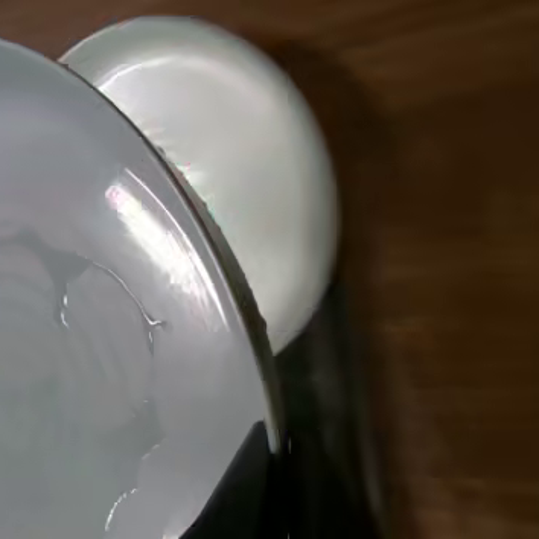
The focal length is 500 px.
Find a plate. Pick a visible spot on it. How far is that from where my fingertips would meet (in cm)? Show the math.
Where the fingertips would meet: pixel (282, 444), depth ≈ 9.5 cm
Plate: pixel (204, 95), depth ≈ 24.6 cm
Ahead = object depth - fingertip depth = 24.6 - 9.5 = 15.1 cm
Right of the fingertips ≈ -3.9 cm
Down from the fingertips ≈ -11.8 cm
Distance = √(ahead² + right² + down²) = √(15.1² + (-3.9)² + (-11.8)²) = 19.6 cm
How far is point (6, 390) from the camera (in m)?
0.137
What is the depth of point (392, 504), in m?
0.256
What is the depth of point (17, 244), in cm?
12.3
